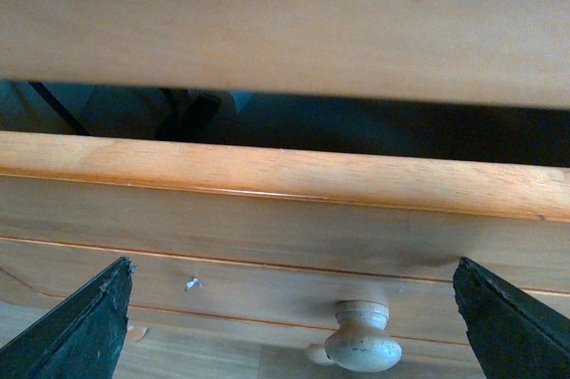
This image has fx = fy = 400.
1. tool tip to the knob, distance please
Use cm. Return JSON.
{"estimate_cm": 3.7}
